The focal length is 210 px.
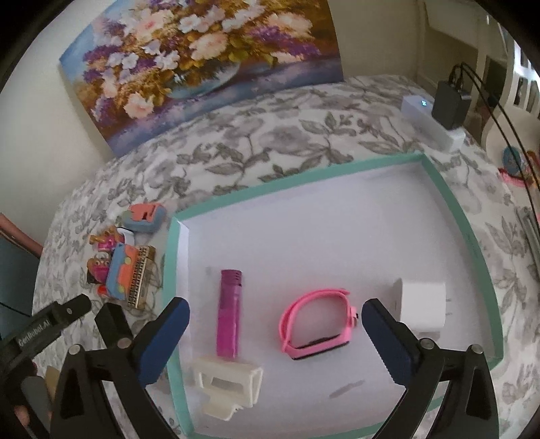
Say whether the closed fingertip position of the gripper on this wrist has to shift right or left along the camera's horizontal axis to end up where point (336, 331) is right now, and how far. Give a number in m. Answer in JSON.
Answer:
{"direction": "right", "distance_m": 0.050}

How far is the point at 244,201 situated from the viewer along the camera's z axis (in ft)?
0.689

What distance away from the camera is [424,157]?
171 mm

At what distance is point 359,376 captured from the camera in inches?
5.08

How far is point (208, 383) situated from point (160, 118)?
495mm

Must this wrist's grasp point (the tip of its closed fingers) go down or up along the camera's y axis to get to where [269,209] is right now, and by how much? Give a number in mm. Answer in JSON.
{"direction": "up", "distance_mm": 66}

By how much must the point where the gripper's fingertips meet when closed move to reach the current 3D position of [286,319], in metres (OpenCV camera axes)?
(0.008, 0.027, 0.024)

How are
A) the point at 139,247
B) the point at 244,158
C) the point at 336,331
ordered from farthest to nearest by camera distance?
the point at 244,158 → the point at 139,247 → the point at 336,331

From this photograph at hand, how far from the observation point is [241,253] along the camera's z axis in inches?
7.92

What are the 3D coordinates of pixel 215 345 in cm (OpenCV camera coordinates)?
(-5.3, 9.8, 16.7)

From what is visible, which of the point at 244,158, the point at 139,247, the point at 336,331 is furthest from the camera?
the point at 244,158

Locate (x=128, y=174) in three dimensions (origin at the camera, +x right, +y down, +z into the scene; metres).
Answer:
(-0.314, -0.136, 0.352)

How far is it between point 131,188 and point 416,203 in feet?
1.466

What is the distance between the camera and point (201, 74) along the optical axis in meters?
0.298

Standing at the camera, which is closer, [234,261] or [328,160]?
[234,261]

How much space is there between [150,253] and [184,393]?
16.7 cm

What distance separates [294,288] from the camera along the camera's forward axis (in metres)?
0.175

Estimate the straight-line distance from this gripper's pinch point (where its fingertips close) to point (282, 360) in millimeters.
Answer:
68

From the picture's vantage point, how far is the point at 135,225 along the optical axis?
24.4cm

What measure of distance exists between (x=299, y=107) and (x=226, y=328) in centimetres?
33.8

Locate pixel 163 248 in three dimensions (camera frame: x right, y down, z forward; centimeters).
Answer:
(-13.9, 1.3, 23.4)

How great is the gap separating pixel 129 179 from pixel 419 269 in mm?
488

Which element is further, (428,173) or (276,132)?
(276,132)

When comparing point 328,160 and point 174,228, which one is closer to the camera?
point 174,228

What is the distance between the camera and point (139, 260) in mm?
217

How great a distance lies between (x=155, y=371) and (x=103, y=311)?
0.209 meters

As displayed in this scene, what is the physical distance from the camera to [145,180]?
1.026 feet
